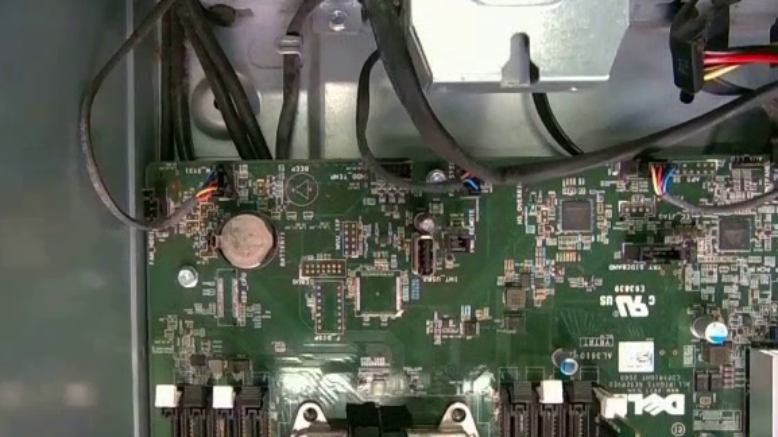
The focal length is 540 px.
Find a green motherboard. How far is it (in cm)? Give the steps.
Pixel: (593, 318)
Opposite edges: (149, 345), (768, 348)
Size in the image = sqrt((768 - 149)^2 + (348 - 345)^2) = 619 px
Actual size ≈ 23.2 cm
Depth = focal length * actual size / size in the image = 540 * 23.2 / 619 = 20.2 cm
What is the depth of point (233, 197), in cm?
20.2
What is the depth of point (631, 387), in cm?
19.9
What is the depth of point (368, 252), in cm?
20.1
